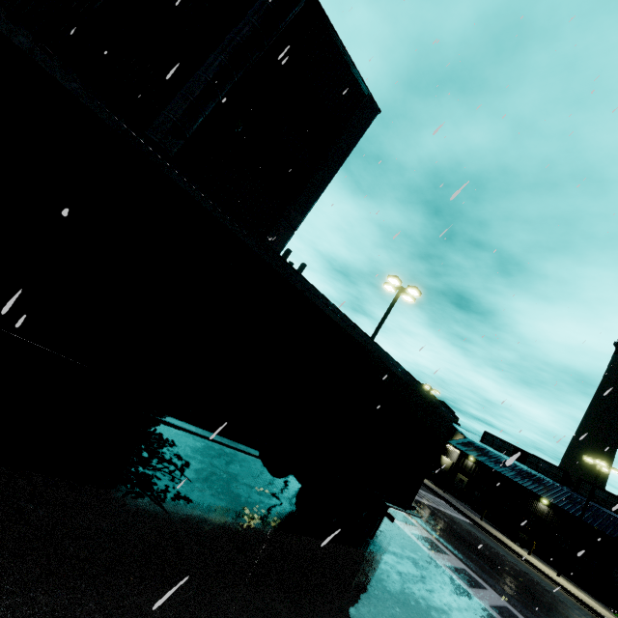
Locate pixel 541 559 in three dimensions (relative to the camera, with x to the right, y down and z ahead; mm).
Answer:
(23874, 25760, 31766)

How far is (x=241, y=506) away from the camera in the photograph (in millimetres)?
5797

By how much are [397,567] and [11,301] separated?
937 cm

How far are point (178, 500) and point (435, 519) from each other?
683 inches

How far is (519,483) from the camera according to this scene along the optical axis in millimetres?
36438

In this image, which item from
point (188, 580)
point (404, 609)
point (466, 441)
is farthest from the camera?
point (466, 441)

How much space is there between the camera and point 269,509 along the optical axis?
20.9 feet

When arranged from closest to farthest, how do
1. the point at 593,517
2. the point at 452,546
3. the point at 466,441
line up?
the point at 452,546, the point at 593,517, the point at 466,441

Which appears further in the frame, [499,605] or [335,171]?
[335,171]

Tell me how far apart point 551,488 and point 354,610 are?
153 ft

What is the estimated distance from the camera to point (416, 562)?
8734mm

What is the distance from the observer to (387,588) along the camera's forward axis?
6270 millimetres

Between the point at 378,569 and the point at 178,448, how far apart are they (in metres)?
5.13

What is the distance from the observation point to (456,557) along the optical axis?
39.2 ft

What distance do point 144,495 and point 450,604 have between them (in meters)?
7.84

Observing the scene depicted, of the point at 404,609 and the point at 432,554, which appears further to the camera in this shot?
the point at 432,554

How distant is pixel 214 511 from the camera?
5125 millimetres

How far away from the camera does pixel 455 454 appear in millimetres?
46688

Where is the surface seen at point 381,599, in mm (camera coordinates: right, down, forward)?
(1356, 5396, 5746)

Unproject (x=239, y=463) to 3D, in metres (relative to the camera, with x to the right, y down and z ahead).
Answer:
(-1.70, 3.82, 7.62)

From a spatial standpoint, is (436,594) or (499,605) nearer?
(436,594)

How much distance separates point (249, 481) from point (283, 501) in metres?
0.92

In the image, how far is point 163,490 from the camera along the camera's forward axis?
4.82m
